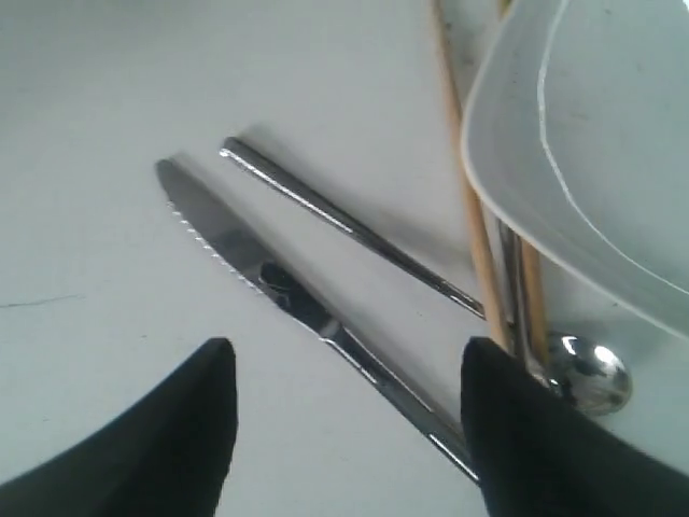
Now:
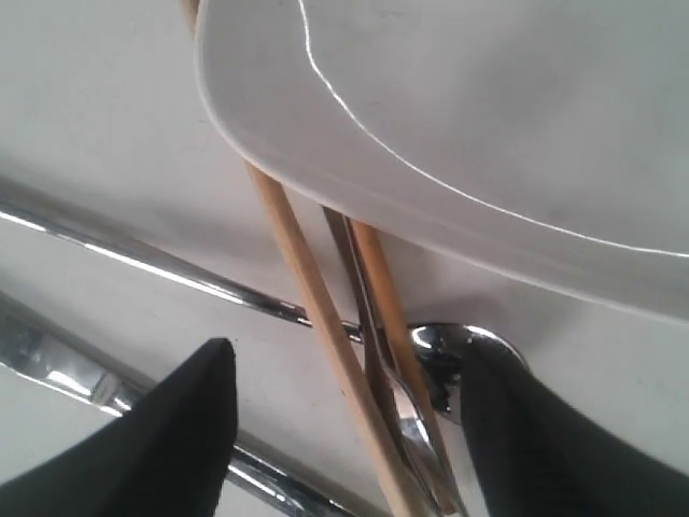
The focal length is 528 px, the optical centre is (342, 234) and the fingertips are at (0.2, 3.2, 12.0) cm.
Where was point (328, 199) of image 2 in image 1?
[525, 231]
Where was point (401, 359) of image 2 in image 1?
[540, 355]
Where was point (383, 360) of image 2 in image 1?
[528, 353]
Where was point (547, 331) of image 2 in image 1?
[643, 354]
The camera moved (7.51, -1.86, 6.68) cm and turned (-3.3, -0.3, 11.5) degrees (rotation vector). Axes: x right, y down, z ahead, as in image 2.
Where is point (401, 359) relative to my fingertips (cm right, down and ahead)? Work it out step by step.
Match in image 1: (540, 355)
Lens distortion: small
Corrected for the turn = (540, 355) rotated by (3.3, 0.3, -11.5) degrees = (558, 282)
Disparity in x = 558 − 401 = 157 px
Pixels from centre = 558 − 342 = 216 px
Depth = (focal length × move right − pixels from centre × move ahead) / disparity = (528 × 7.51 − 216 × 6.68) / 157 = (3965.28 − 1442.88) / 157 = 2522.4 / 157 = 16.1 cm
Right of the camera = (x − centre x) × depth / focal length = (401 − 342) × 16.1 / 528 = 1.8 cm
Down from the camera = (y − centre y) × depth / focal length = (359 − 234) × 16.1 / 528 = 3.8 cm
Offset = (right, down, depth) − fingertips = (1.8, 3.8, 16.1) − (0.2, 3.2, 12.0) = (1.6, 0.6, 4.1) cm
Between the fingers? no
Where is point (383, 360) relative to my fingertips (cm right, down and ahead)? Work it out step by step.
Match in image 1: (528, 353)
Lens distortion: small
Corrected for the turn = (528, 353) rotated by (3.3, 0.3, -11.5) degrees = (546, 283)
Disparity in x = 546 − 383 = 163 px
Pixels from centre = 546 − 342 = 204 px
Depth = (focal length × move right − pixels from centre × move ahead) / disparity = (528 × 7.51 − 204 × 6.68) / 163 = (3965.28 − 1362.72) / 163 = 2602.56 / 163 = 16.0 cm
Right of the camera = (x − centre x) × depth / focal length = (383 − 342) × 16.0 / 528 = 1.2 cm
Down from the camera = (y − centre y) × depth / focal length = (360 − 234) × 16.0 / 528 = 3.8 cm
Offset = (right, down, depth) − fingertips = (1.2, 3.8, 16.0) − (0.2, 3.2, 12.0) = (1.0, 0.6, 4.0) cm
Between the fingers? no
